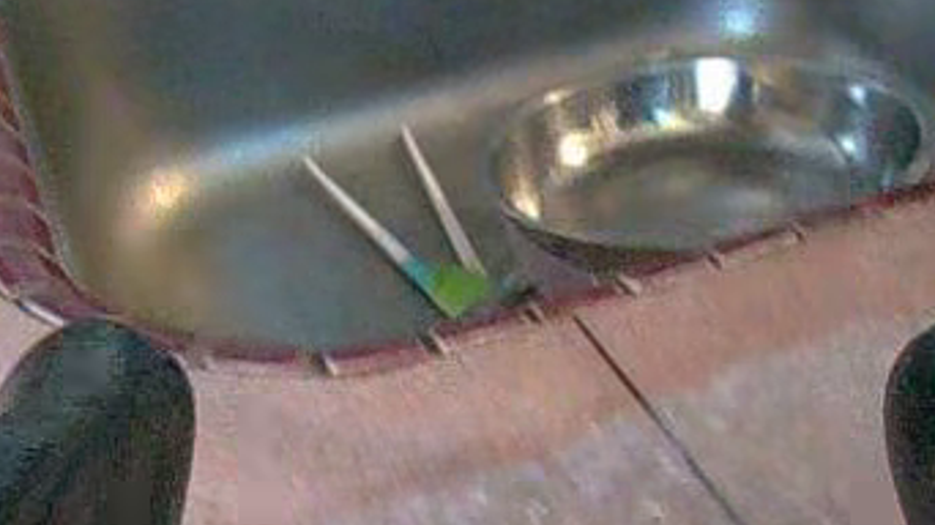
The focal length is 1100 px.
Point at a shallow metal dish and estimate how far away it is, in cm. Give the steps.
Position in the image: (679, 157)
Edges: (506, 208), (890, 90)
Span in the image = sqrt((890 - 506)^2 + (208 - 90)^2) = 402 px
True span ≈ 16.5 cm
Depth = focal length * true span / span in the image = 1100 * 16.5 / 402 = 45.1 cm
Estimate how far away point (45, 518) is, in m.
0.071
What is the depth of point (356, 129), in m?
0.529
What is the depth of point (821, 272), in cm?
21.5
